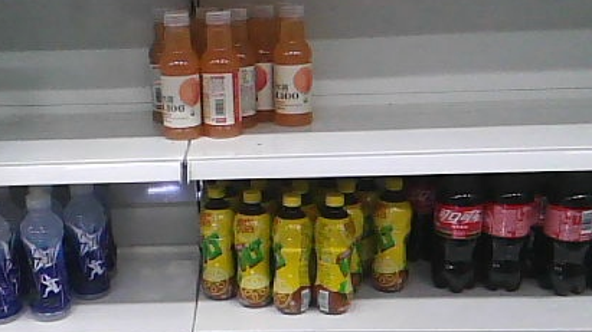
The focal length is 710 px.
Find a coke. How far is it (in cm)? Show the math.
Pixel: (458, 207)
Edges: (433, 232), (479, 234)
Size in pixels = sqrt((479 - 433)^2 + (234 - 232)^2) = 46 px
Physical size ≈ 7.4 cm
Depth = focal length * physical size / size in pixels = 710 * 7.4 / 46 = 114.2 cm
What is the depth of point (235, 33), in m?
1.146
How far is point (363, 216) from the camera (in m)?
1.246
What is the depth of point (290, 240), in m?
1.153
